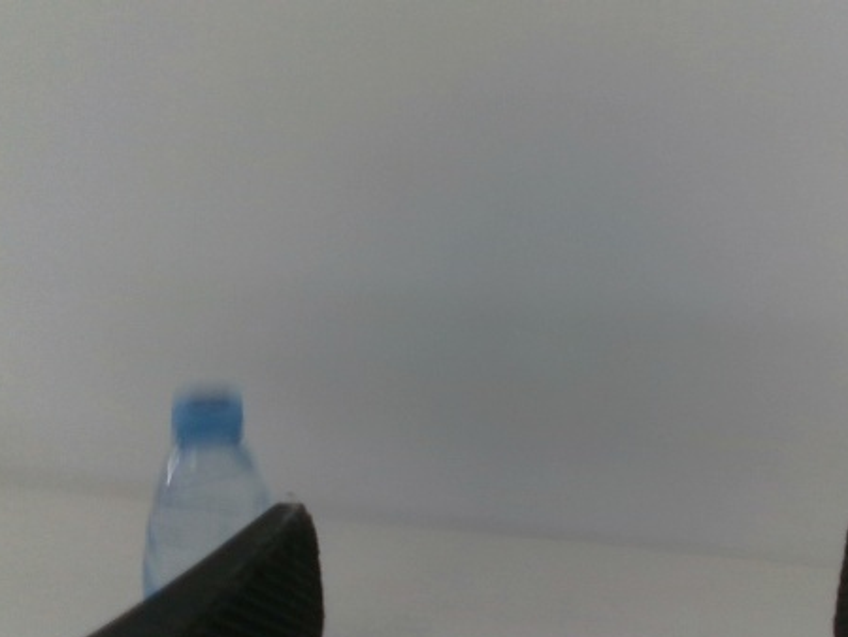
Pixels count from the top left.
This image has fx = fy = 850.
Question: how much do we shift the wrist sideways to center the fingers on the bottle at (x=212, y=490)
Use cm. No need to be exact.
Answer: left: 16

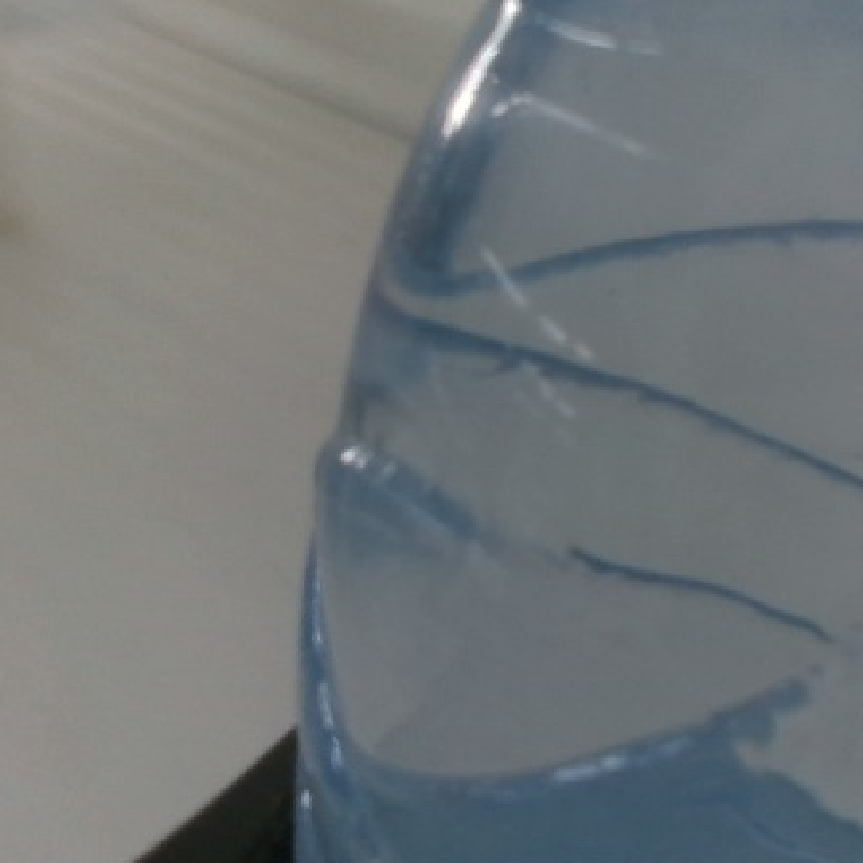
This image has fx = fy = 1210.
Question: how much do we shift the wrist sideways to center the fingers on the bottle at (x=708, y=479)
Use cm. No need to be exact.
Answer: right: 2

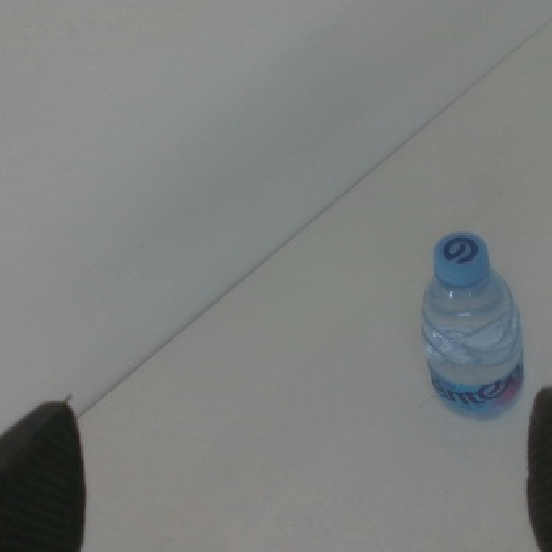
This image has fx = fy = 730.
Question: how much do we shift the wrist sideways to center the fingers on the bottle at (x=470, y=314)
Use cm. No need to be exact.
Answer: right: 11

